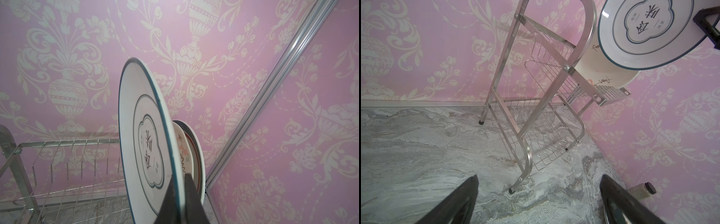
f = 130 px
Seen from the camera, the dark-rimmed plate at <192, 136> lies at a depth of 22.5 centimetres.
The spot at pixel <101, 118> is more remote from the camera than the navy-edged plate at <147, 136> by 21.1 centimetres.
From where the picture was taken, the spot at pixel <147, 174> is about 17.0 centimetres away.
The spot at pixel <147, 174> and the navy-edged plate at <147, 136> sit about 5.2 centimetres from each other.
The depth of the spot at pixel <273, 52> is 41.2 centimetres.
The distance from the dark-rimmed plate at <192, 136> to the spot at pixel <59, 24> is 33.3 centimetres.
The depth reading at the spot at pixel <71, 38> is 26.5 centimetres.
